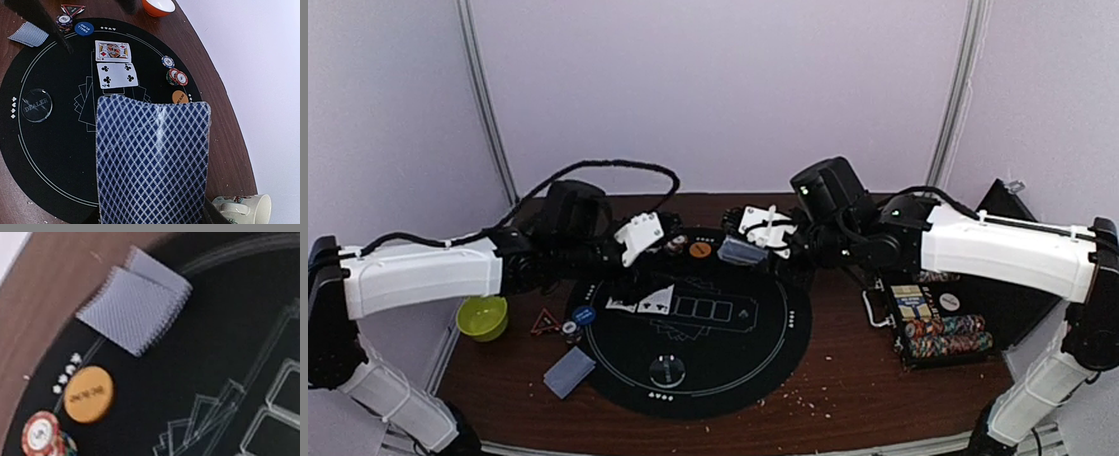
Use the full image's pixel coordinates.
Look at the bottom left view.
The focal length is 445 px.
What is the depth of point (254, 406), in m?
0.297
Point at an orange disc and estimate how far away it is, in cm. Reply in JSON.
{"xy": [86, 394], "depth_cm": 35.5}
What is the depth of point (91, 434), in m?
0.339
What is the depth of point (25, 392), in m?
0.391
